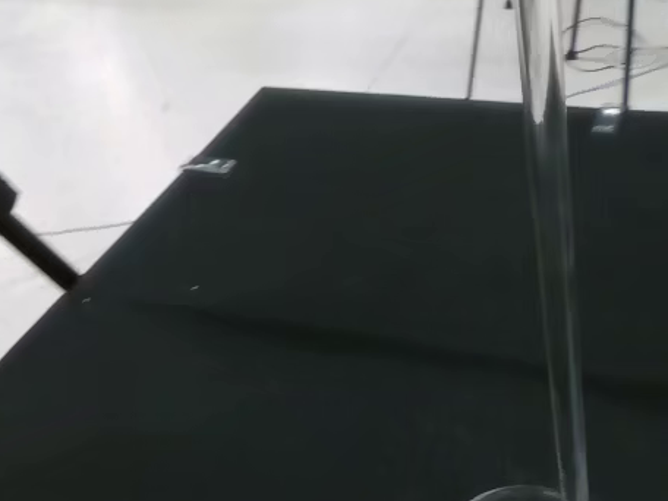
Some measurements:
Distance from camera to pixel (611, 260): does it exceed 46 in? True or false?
false
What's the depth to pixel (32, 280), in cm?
around 191.7 cm
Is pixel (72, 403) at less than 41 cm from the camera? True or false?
false
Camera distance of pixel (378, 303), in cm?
around 62.2 cm
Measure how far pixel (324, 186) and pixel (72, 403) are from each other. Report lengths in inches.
around 10.9 in
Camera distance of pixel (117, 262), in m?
around 0.706 m
